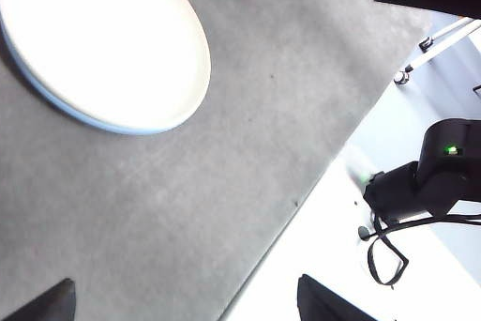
Q: Required end-effector translation to the white plate at x=104, y=35 in mm? A rough figure will do.
A: left by 82 mm / up by 63 mm / forward by 332 mm
